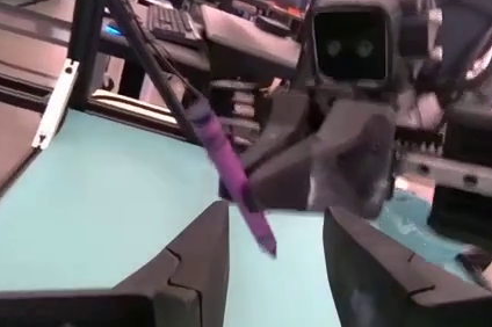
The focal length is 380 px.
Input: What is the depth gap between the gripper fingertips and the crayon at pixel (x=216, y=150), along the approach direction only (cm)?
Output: ~3.1 cm
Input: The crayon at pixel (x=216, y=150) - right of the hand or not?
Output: nope
